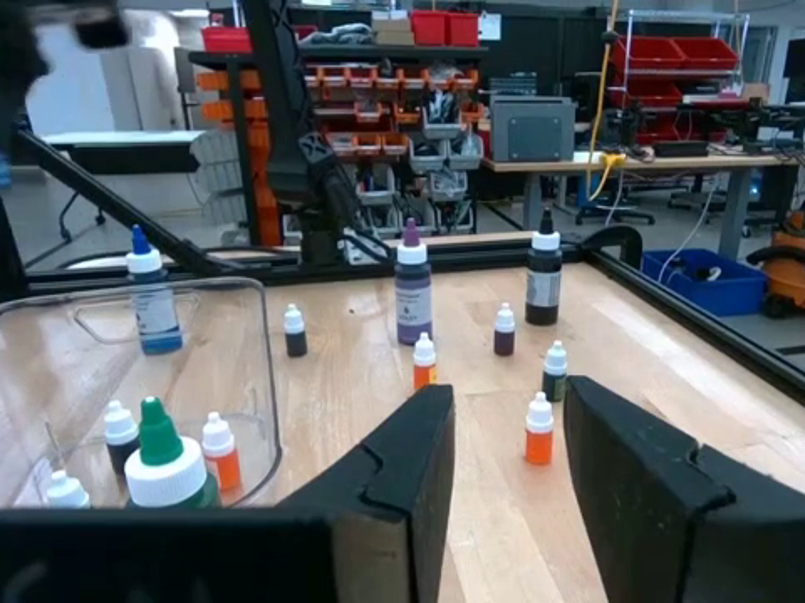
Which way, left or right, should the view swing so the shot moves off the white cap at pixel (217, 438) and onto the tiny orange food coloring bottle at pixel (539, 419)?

right

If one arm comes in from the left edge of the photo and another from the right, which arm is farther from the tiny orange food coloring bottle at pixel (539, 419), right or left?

left

